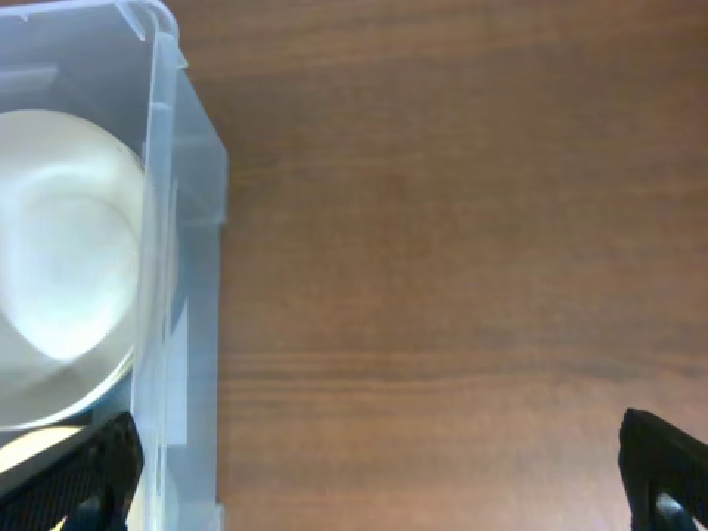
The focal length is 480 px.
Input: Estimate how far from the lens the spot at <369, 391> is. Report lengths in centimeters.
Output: about 33.9 cm
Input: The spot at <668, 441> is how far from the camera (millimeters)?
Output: about 78 mm
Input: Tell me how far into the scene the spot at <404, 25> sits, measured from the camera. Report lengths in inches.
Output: about 16.0 in
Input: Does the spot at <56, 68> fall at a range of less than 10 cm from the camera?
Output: no
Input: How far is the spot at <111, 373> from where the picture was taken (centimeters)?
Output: about 29.2 cm
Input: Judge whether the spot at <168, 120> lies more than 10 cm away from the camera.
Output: yes
